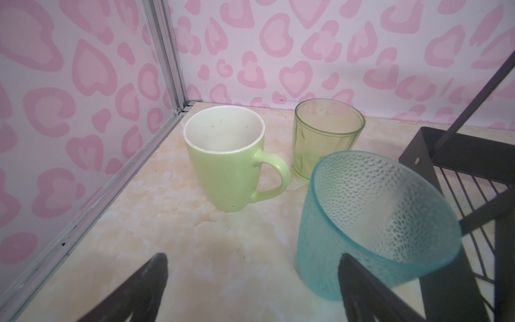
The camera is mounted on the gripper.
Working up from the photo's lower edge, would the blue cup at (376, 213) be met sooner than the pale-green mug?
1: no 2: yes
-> 2
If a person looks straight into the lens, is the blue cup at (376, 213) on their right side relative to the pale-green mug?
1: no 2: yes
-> 1
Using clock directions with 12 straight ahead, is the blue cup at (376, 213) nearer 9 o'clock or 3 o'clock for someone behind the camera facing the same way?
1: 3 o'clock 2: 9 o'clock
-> 1
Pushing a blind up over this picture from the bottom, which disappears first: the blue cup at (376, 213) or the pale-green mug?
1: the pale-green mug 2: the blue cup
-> 2
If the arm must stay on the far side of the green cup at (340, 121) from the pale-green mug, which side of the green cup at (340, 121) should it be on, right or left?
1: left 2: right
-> 2
